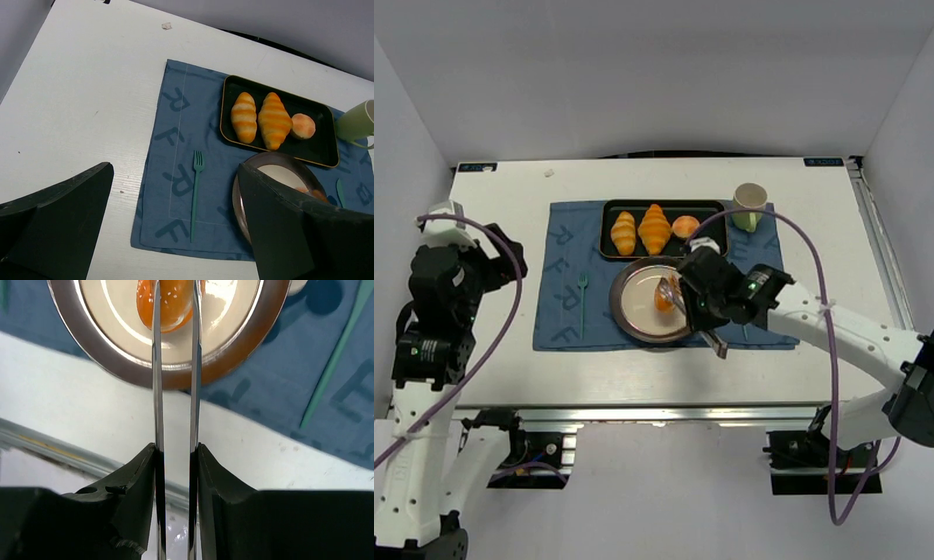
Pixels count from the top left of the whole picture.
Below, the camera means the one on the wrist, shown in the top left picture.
Which direction and how far sideways to align the fingertips with the teal plastic fork near <196, 192>?
A. left: 3.1 centimeters B. right: 3.1 centimeters

B.

How far forward is the teal plastic fork near <196, 192>, measured from the fingertips along where the gripper points?
A. 28.3 centimeters B. 12.5 centimeters C. 18.8 centimeters D. 8.3 centimeters

B.

